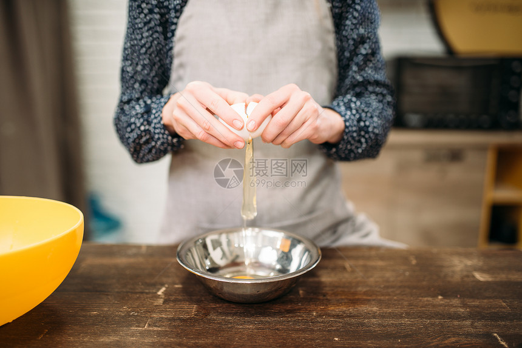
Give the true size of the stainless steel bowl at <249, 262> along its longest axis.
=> It's 0.184 metres long.
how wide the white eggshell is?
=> About 0.044 metres, judging by the image.
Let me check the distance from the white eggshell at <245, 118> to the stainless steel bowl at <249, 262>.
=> They're about 0.200 metres apart.
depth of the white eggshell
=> Maybe 0.586 metres.
